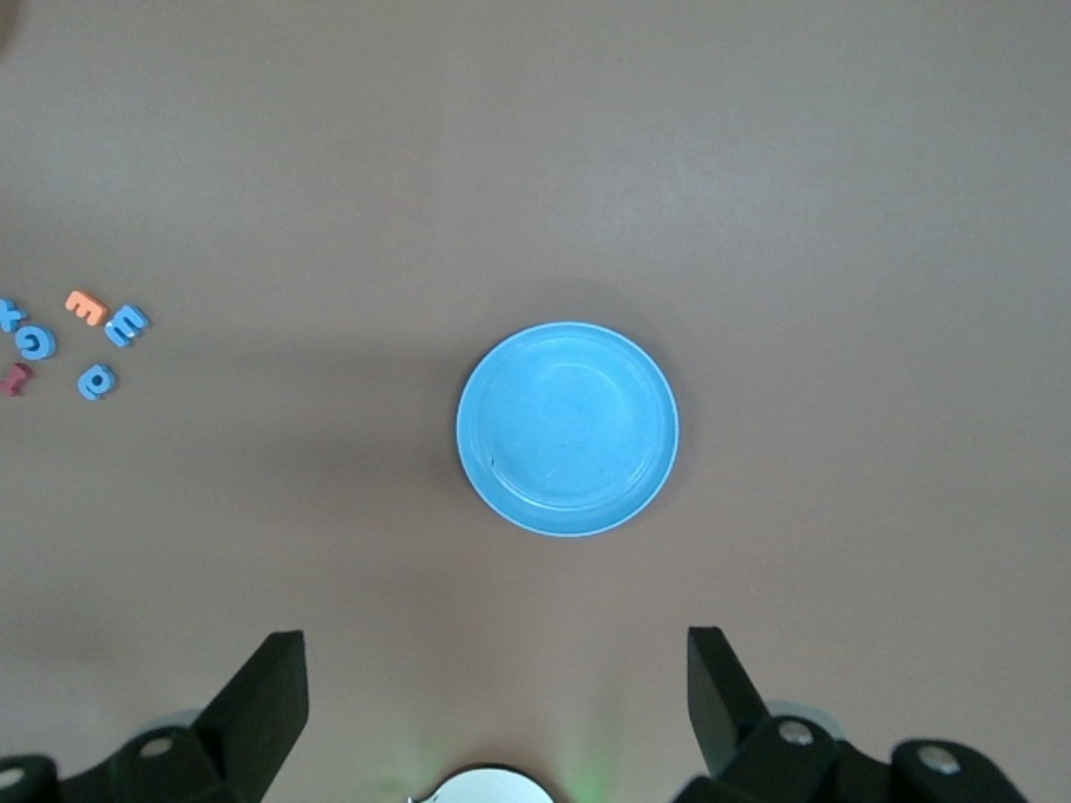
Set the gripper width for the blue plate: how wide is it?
7.7 in
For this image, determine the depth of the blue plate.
23.4 in
